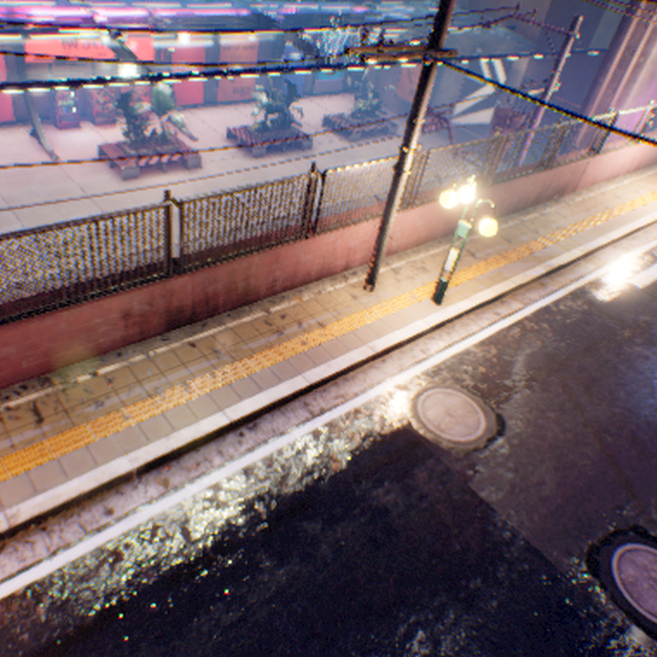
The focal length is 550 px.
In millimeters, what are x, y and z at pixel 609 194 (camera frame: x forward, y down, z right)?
(16283, -3872, 8089)

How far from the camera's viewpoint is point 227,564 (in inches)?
241

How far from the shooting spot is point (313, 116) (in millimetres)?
34822

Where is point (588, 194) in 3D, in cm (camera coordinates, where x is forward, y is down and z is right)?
(1601, -381, 737)

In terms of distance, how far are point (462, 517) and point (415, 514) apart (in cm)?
62

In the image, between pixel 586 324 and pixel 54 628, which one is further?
pixel 586 324

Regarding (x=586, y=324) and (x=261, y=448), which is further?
(x=586, y=324)

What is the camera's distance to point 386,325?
9.62 meters

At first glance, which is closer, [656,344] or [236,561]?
[236,561]

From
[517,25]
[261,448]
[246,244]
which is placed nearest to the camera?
[261,448]

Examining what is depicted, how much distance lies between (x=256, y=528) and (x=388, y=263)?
6271 millimetres

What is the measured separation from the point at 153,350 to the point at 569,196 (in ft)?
41.1

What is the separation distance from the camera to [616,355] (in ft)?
34.6

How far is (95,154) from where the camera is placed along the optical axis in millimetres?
25735

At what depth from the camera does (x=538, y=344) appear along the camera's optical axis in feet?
34.0

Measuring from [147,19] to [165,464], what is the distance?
2798 centimetres

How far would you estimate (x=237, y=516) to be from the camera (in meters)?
6.59

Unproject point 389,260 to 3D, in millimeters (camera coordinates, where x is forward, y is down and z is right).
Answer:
(11274, -1385, 1226)

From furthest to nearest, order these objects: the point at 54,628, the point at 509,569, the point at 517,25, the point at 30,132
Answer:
the point at 517,25 > the point at 30,132 > the point at 509,569 > the point at 54,628

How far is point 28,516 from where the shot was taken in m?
5.89

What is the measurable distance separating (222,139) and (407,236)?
70.4ft

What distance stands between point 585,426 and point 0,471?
27.1ft

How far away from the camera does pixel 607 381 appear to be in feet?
32.4
